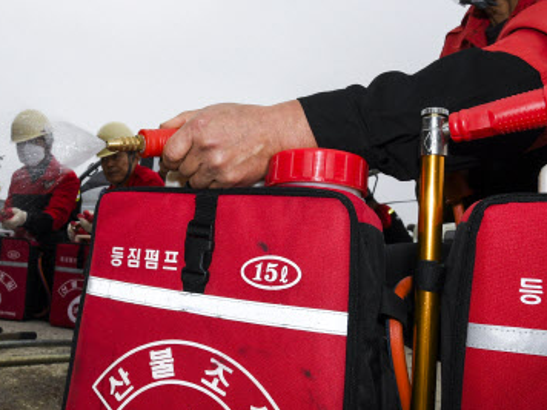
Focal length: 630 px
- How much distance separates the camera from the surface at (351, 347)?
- approx. 58.5 centimetres
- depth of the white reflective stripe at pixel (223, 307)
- approx. 64.0 centimetres
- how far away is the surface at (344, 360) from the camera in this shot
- approx. 58.6 centimetres
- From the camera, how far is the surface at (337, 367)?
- approx. 58.5 centimetres
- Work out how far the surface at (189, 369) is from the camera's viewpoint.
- approx. 65.2 centimetres
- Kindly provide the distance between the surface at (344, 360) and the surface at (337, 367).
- approx. 1.0 centimetres
